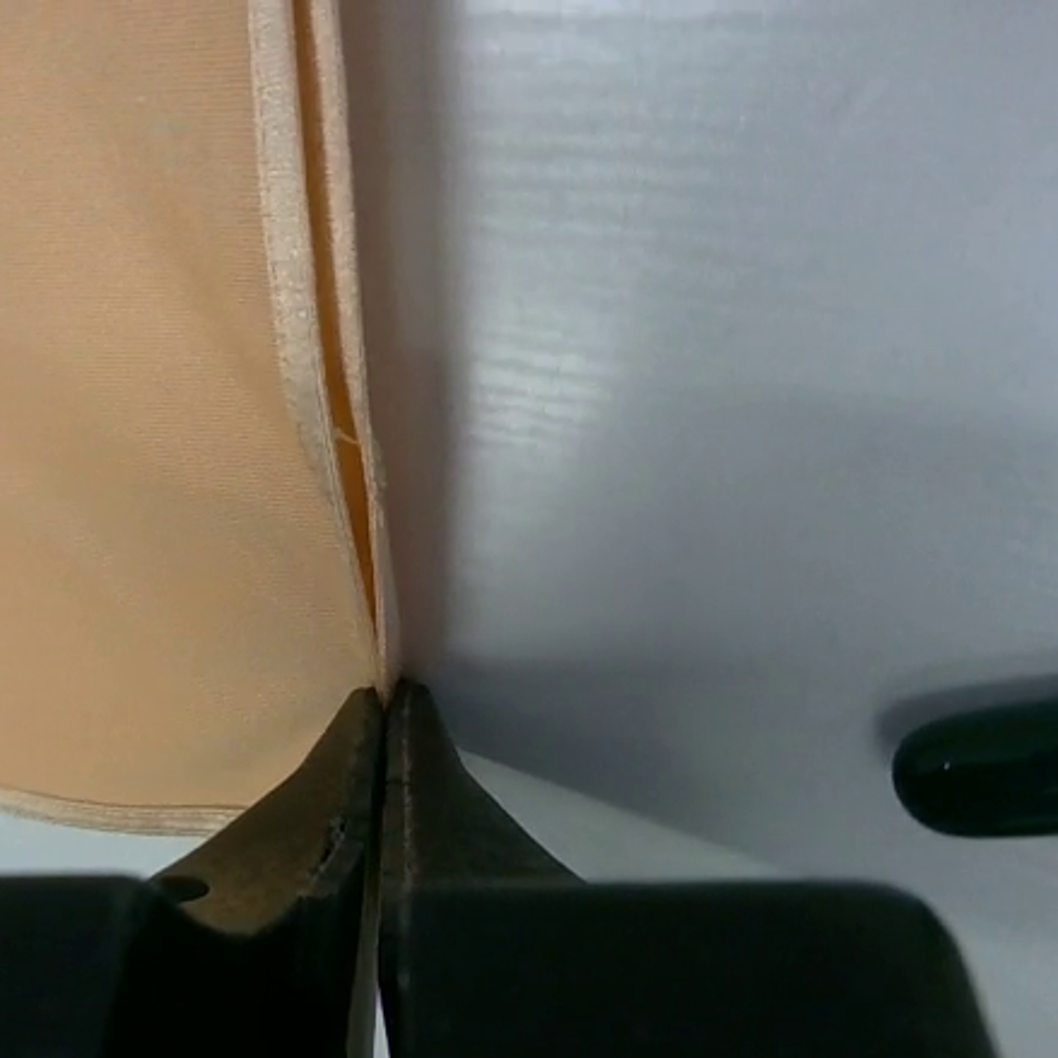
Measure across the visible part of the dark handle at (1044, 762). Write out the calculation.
Actual size ≈ 1.5 cm
Opposite edges: (1039, 699), (1051, 834)
Size in pixels = √((1051 − 1039)² + (834 − 699)²) = 136 px
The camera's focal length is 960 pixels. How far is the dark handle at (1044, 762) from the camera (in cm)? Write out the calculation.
Depth = focal length × actual size ÷ size in pixels = 960 × 1.5 ÷ 136 = 10.6 cm
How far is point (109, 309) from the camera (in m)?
0.132
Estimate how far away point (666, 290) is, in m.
0.104
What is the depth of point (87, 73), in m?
0.117
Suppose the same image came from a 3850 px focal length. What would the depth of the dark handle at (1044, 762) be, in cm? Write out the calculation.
Depth = focal length × actual size ÷ size in pixels = 3850 × 1.5 ÷ 136 = 42.5 cm
